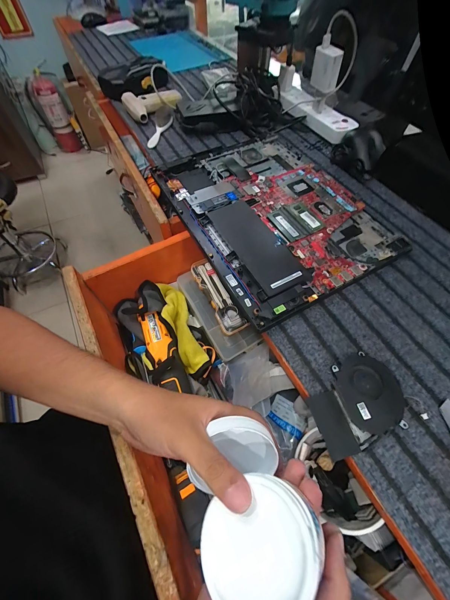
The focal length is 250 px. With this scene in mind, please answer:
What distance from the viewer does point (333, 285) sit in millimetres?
351

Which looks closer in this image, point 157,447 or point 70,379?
point 157,447

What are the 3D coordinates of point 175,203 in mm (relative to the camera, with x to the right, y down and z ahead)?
(-90, -175, 454)

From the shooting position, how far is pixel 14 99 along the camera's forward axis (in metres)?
1.695

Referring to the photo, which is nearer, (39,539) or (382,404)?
(39,539)

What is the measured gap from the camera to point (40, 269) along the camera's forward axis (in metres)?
1.291

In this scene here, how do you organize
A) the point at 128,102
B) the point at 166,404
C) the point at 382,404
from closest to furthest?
the point at 166,404 < the point at 382,404 < the point at 128,102

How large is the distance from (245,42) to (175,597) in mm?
971

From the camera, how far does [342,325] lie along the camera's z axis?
340 millimetres

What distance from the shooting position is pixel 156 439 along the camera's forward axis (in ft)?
0.642

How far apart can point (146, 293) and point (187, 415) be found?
31.3cm

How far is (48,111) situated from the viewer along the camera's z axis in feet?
5.696

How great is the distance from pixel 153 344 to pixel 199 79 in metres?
0.791

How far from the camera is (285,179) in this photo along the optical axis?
475mm

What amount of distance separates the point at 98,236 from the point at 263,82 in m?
1.514

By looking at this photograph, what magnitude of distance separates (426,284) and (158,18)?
1415 millimetres

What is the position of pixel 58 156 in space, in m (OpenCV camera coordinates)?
(-1.376, -1.180, 2.066)

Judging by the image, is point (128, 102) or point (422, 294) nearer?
point (422, 294)

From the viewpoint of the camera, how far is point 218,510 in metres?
0.180

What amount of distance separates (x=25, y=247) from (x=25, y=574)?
1.571 meters

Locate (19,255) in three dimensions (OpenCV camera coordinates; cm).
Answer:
(-106.5, -22.9, 130.1)

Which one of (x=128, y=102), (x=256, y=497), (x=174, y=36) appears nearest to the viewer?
(x=256, y=497)

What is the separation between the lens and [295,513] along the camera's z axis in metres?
0.164
